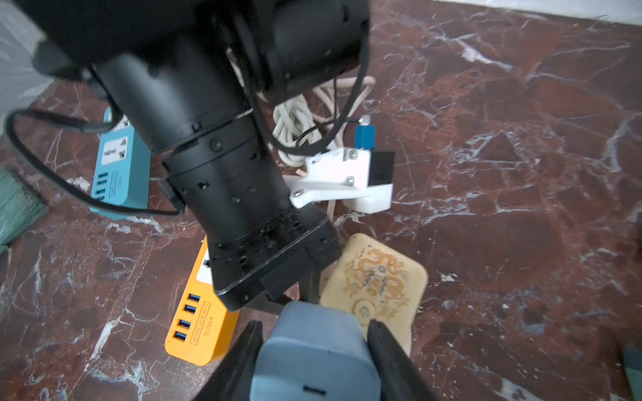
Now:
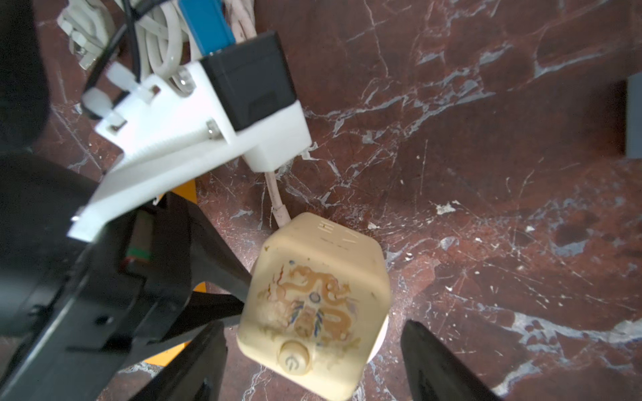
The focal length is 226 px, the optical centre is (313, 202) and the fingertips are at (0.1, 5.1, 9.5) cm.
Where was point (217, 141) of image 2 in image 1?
[350, 187]
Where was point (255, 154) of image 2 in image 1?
[364, 201]
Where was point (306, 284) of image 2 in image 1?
[377, 260]
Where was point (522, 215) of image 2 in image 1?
[499, 294]
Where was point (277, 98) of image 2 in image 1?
[383, 178]
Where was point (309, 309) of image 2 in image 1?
[377, 276]
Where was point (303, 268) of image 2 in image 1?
[377, 250]
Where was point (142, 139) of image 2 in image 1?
[317, 172]
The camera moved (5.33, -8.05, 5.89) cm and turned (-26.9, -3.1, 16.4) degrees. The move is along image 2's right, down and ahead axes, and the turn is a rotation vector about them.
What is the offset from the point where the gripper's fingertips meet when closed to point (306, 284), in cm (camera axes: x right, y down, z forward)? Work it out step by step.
Match in image 1: (377, 260)
Lens distortion: small
With the camera's turn undone = (377, 260) rotated by (26.9, 3.1, -16.4) degrees = (390, 130)
Parallax in y = 130 − 284 = -154 px
Pixels from centre = 130 − 202 = -72 px
Depth = (focal length × move down − pixels from centre × move ahead) / parallax = (226 × (-8.05) − (-72) × 5.89) / (-154) = (-1819.3 − (-424.08)) / (-154) = -1395.22 / (-154) = 9.1 cm
Right of the camera ≈ -0.3 cm
Down from the camera ≈ 3.1 cm
From the fingertips = (right, down, depth) − fingertips = (-0.3, 3.1, 9.1) − (0.1, 5.1, 9.5) = (-0.4, -2.0, -0.4) cm
Would the fingertips close on that exact spot? no
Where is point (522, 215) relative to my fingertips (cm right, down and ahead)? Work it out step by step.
Match in image 1: (499, 294)
Lens distortion: small, but non-square pixels can throw off triangulation
Estimated depth ≈ 14.7 cm
Right of the camera = (x − centre x) × depth / focal length = (522 − 313) × 14.7 / 226 = 13.6 cm
Down from the camera = (y − centre y) × depth / focal length = (215 − 202) × 14.7 / 226 = 0.8 cm
From the fingertips = (right, down, depth) − fingertips = (13.6, 0.8, 14.7) − (0.1, 5.1, 9.5) = (13.5, -4.3, 5.2) cm
Would the fingertips close on that exact spot? no
